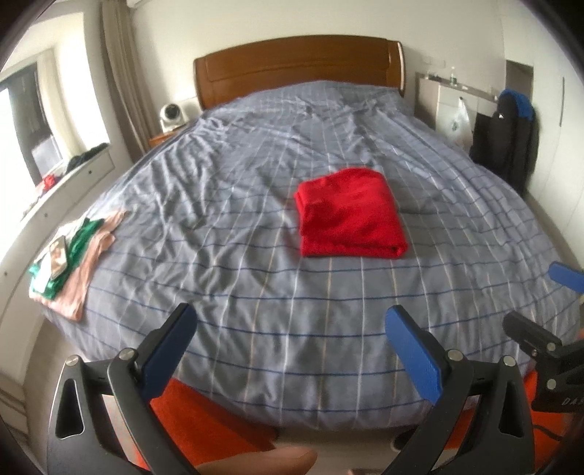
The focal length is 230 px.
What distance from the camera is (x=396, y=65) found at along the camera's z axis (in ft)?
4.075

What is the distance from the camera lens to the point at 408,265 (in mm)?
312

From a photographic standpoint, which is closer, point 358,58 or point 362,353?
point 362,353

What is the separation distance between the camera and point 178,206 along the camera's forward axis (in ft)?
1.684

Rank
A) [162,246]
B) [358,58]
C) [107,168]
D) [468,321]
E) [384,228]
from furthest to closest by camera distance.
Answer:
[107,168] → [358,58] → [162,246] → [384,228] → [468,321]

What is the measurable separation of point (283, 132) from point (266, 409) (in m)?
0.910

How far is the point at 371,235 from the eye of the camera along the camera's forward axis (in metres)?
0.342

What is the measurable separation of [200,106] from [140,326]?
195.2cm

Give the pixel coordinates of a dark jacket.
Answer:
(511, 139)

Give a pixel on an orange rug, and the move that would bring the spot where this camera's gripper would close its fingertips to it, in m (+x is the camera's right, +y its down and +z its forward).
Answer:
[204,417], offset (-0.099, 0.172, 0.062)

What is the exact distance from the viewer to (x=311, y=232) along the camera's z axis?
365 mm

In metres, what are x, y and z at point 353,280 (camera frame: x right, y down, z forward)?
(0.091, 0.055, 0.309)

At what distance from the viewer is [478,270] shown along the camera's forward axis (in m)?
0.282

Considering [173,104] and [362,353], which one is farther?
[173,104]

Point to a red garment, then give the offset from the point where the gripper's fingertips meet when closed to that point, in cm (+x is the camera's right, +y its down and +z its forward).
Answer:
(350, 214), offset (10.4, -8.2, 24.4)

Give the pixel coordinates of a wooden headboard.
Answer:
[295,65]

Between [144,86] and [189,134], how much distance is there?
4.548 ft

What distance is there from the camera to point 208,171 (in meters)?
0.631

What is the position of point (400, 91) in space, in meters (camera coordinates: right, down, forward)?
(0.910, -1.236, 1.379)

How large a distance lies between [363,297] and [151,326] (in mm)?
318

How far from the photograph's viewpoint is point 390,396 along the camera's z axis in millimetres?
209

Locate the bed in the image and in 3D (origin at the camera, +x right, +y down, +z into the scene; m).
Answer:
(233, 255), at (-0.092, 0.023, 0.366)
